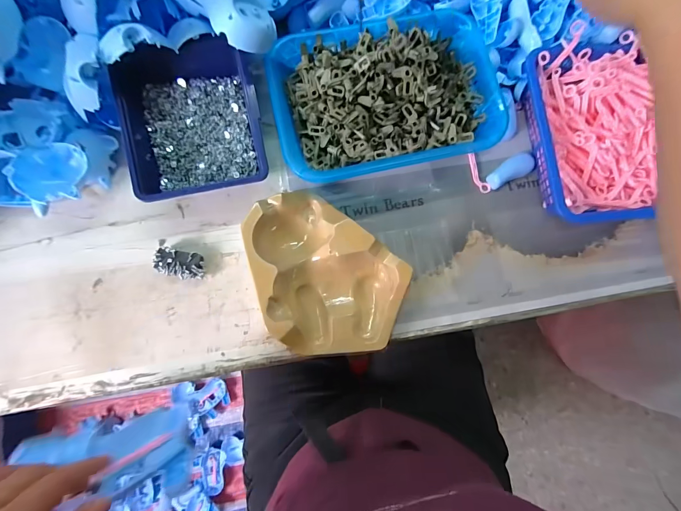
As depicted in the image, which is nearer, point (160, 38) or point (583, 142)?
point (160, 38)

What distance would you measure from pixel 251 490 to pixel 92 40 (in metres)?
0.572

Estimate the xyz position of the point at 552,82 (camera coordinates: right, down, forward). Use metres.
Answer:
(0.257, -0.210, 0.390)

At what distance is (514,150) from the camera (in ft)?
1.373

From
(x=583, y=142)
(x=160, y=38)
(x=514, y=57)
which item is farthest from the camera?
(x=514, y=57)

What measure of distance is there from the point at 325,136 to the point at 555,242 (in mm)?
312

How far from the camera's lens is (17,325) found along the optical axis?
14.24 inches

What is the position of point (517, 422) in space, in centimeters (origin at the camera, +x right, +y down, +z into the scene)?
(57.2, 54.1, 104.0)

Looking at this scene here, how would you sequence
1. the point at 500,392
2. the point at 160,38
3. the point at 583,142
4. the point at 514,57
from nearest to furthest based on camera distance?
the point at 160,38, the point at 583,142, the point at 514,57, the point at 500,392

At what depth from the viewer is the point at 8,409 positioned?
13.71 inches

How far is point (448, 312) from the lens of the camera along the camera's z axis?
382 millimetres

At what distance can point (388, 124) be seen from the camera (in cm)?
37.0

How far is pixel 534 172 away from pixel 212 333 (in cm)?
44.5

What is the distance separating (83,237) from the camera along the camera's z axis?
1.260ft

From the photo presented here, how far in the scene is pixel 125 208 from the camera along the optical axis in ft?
1.302

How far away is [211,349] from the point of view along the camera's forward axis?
368 millimetres

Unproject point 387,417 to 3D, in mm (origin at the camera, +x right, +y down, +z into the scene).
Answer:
(59, 200, 397)

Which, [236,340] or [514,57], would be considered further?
[514,57]

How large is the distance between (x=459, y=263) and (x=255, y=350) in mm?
263

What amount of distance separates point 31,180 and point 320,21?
38.1cm

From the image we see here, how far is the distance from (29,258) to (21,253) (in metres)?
0.014

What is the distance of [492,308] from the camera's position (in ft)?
1.264

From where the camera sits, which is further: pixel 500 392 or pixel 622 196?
pixel 500 392
